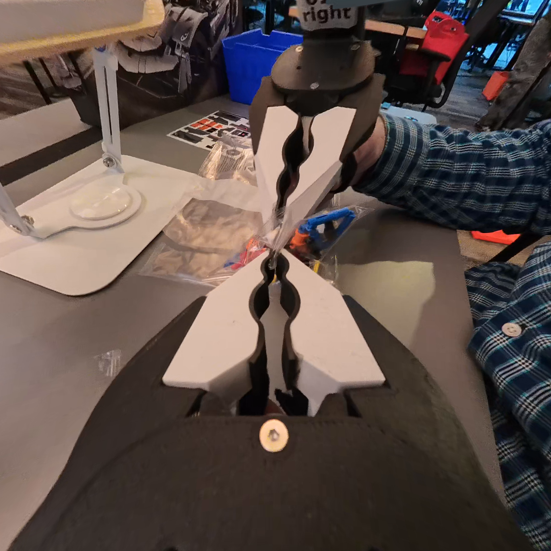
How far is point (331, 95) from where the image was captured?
0.517ft

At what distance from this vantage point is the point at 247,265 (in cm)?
11.4

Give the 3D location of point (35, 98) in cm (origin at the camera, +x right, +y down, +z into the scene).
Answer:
(-215.8, -158.6, 207.6)

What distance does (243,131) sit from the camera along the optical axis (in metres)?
0.454

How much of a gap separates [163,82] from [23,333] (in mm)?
481

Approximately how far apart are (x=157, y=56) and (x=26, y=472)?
0.576m

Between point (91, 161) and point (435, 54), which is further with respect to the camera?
point (435, 54)

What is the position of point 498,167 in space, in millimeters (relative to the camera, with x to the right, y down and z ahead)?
(248, -120, 257)

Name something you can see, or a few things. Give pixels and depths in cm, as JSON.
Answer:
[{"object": "grey table", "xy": [387, 238], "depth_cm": 29.9}, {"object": "sticker sheet", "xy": [214, 128], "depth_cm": 45.1}]

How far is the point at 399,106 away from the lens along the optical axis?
6.165 ft

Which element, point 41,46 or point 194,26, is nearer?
point 41,46

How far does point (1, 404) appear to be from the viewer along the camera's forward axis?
15.9 centimetres

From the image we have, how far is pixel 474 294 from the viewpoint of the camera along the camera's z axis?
27.3 centimetres

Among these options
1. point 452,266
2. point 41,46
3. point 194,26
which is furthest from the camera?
point 194,26

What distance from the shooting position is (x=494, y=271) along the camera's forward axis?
292mm

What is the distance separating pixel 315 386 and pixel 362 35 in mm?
235

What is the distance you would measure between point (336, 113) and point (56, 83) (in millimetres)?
3337

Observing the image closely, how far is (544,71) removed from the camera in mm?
1588
